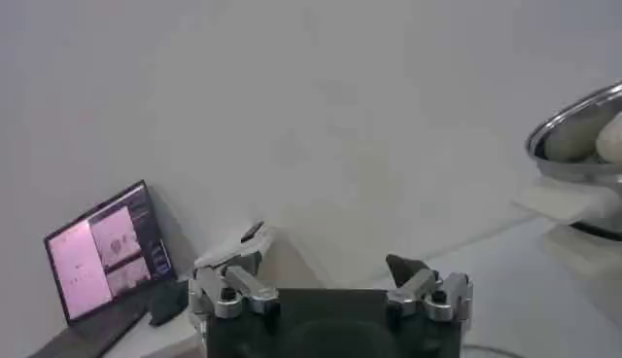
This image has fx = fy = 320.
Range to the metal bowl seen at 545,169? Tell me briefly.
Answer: Looks like 12.7 inches.
